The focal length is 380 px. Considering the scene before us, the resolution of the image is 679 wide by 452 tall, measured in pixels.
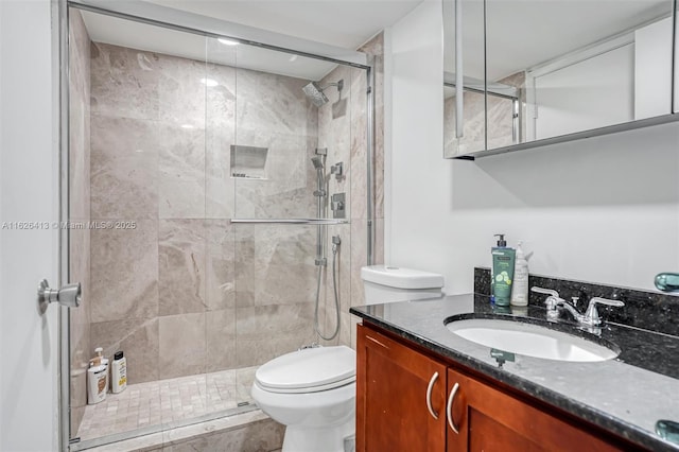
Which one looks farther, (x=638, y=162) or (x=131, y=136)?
(x=131, y=136)

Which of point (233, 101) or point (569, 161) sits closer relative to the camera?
point (569, 161)

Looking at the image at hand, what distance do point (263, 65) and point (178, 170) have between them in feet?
3.03

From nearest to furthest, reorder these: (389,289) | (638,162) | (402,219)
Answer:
(638,162), (389,289), (402,219)

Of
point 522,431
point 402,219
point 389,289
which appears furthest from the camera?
point 402,219

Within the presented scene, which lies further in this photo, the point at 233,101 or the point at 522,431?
the point at 233,101

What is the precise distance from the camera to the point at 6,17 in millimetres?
652

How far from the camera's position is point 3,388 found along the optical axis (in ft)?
2.04

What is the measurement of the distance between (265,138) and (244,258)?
669 millimetres

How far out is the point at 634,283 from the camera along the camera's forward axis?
1068mm

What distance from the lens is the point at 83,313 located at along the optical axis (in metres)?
2.06

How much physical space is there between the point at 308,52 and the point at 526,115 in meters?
1.34

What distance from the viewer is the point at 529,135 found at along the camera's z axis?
4.09ft

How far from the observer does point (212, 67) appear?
6.63 ft

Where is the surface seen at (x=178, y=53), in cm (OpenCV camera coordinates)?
(-100, -107, 236)

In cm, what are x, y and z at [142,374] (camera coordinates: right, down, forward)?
(-126, 95, 244)

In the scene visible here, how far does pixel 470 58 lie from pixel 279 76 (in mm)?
1042

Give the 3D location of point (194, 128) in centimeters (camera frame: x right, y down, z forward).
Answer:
(-95, -63, 249)

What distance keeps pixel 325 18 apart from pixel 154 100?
3.99ft

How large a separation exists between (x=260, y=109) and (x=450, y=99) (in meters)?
0.99

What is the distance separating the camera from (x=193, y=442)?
5.85 feet

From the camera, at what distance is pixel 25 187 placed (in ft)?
2.46

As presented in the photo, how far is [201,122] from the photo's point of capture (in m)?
2.45
